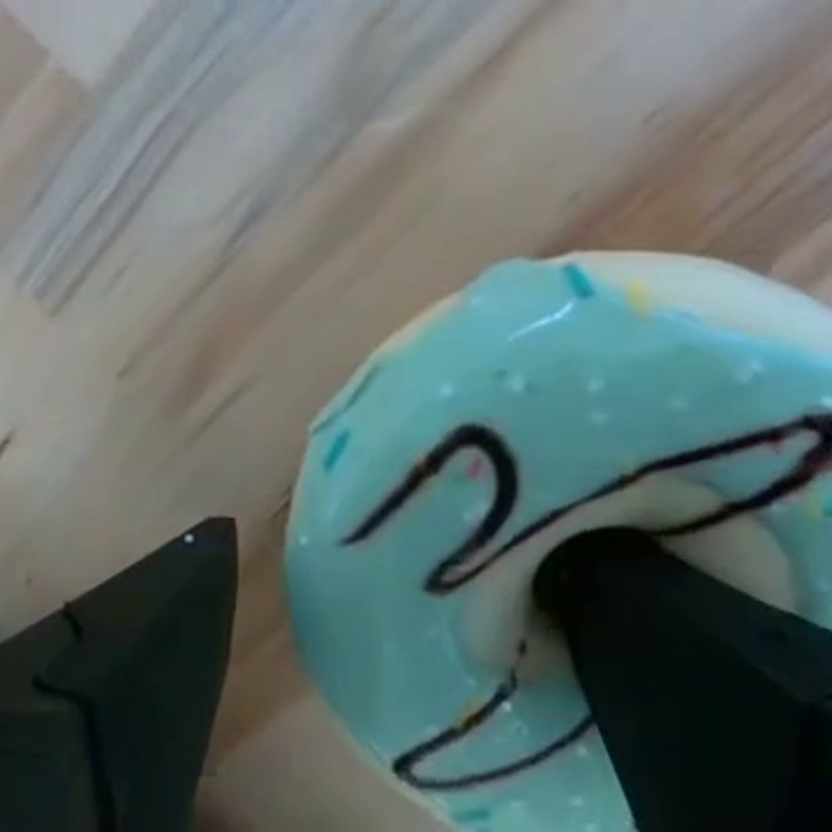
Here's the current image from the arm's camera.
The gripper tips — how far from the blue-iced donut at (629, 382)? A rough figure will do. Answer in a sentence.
The blue-iced donut at (629, 382) is located 4 cm from the end effector's fingertips.
